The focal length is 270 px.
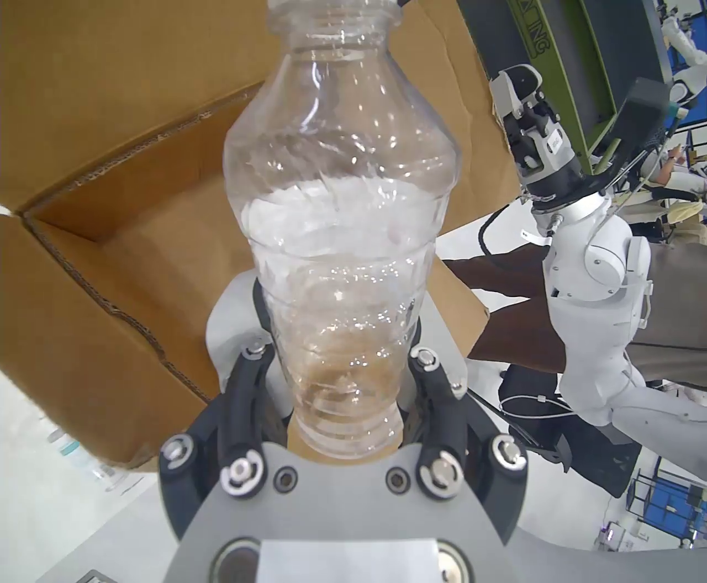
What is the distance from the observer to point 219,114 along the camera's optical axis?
22.9cm

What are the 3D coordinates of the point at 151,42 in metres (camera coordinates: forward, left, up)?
(0.154, 0.125, 0.163)

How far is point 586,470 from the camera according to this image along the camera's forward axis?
1.059 m

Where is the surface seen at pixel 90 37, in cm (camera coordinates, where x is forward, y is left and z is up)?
(12.9, 14.5, 14.7)

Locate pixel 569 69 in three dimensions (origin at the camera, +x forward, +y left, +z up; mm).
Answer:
(663, -635, 631)

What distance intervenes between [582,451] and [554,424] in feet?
0.727

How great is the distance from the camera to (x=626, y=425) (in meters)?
0.384

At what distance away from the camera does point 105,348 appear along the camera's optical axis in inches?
6.05

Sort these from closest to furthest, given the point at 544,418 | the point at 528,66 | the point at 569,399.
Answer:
1. the point at 528,66
2. the point at 569,399
3. the point at 544,418

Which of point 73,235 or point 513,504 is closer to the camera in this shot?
point 513,504

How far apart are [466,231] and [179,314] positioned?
1.650m

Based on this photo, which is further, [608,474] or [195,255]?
[608,474]

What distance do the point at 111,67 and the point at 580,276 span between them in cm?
47.5

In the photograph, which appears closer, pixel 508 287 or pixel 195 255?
pixel 195 255

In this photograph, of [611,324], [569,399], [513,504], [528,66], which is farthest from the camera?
[569,399]

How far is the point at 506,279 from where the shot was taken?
84.6 centimetres

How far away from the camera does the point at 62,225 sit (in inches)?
8.24

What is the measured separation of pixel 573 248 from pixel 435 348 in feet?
1.033

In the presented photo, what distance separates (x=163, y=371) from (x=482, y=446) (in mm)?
222

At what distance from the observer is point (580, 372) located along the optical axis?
0.430 meters

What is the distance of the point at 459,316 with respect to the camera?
12.37 inches

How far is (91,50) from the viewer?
134 mm

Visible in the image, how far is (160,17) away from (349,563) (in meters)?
0.272
